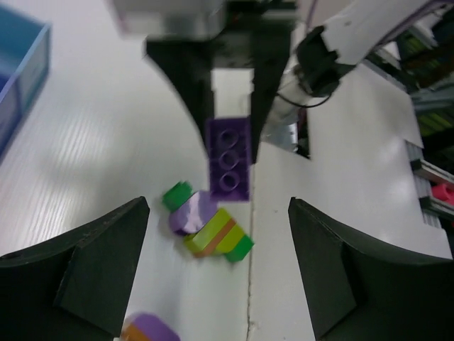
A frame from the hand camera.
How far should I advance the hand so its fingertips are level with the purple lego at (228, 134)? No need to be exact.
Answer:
7 cm.
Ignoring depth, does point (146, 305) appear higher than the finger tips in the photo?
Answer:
No.
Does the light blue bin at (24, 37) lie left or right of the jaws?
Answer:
Left.
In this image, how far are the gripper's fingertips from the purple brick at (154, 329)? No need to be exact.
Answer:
21 cm.
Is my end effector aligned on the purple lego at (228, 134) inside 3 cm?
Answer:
Yes.
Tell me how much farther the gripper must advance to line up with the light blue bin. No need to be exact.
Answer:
22 cm.
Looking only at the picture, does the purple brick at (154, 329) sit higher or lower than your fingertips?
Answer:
Lower.
